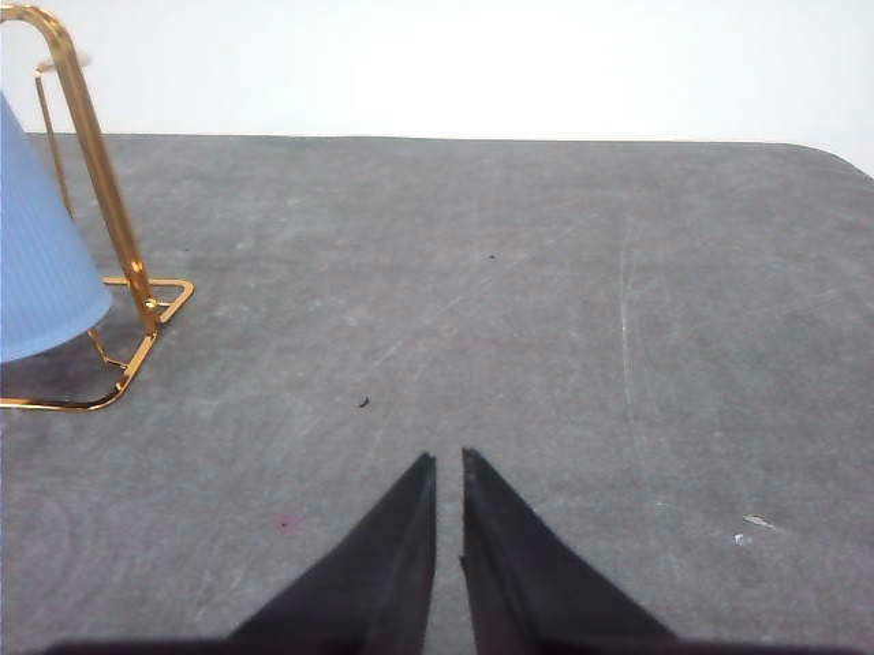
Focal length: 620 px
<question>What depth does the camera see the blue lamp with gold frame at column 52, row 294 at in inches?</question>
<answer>about 11.0 inches</answer>
